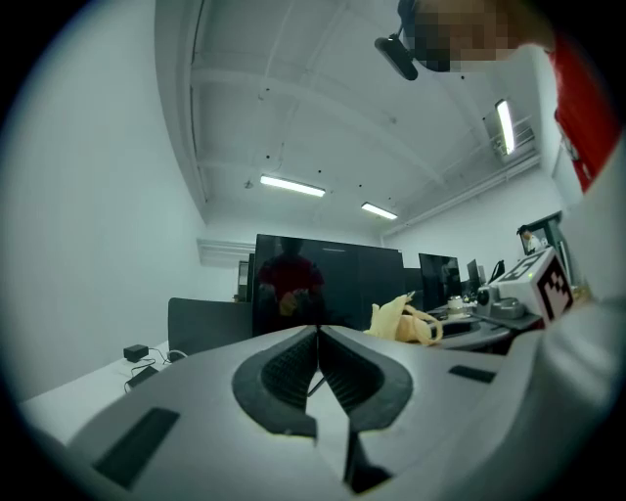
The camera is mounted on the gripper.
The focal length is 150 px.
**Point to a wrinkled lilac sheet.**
wrinkled lilac sheet not visible

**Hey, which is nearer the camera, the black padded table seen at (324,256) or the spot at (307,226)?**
can't see any black padded table

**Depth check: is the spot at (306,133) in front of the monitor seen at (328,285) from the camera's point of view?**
no

